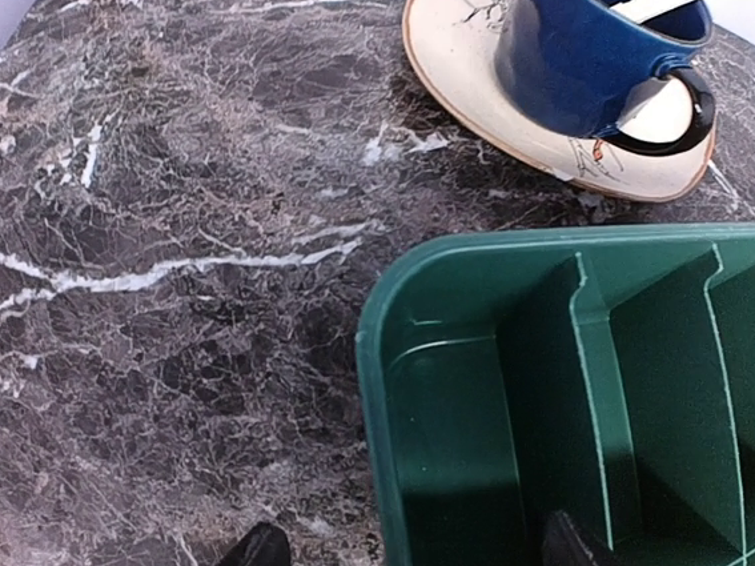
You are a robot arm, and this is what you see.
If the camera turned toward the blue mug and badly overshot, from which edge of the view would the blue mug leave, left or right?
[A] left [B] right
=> A
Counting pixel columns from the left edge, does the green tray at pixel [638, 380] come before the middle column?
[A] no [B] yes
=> A
